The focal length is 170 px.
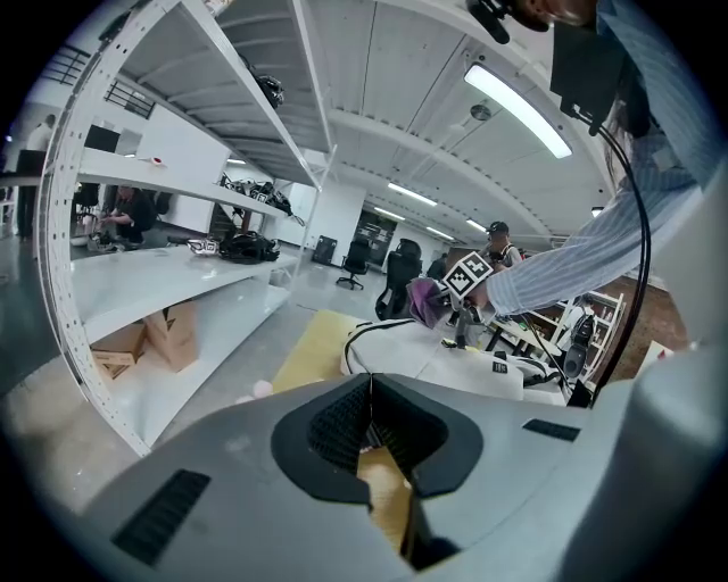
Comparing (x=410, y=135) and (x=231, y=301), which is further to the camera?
(x=410, y=135)

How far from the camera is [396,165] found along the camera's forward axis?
3152mm

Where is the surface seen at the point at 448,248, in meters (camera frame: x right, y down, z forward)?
(2.474, -1.299, 4.897)

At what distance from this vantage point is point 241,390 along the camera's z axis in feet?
2.552

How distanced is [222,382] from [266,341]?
0.525m

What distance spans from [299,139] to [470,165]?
2.598 m

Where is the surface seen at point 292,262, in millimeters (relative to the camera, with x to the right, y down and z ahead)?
(-778, -302, 1704)

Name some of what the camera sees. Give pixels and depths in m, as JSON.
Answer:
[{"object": "backpack", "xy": [455, 362], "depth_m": 0.300}]

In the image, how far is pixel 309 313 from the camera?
2.046 m

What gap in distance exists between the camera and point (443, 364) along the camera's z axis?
28.2cm

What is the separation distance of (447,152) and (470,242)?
3199 mm

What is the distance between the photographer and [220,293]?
133.6cm

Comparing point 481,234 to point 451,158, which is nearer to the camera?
point 451,158

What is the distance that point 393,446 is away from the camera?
77 mm

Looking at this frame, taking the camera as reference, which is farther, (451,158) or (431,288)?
(451,158)

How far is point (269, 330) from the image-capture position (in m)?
1.405

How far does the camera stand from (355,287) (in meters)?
3.905

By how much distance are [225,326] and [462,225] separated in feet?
18.628
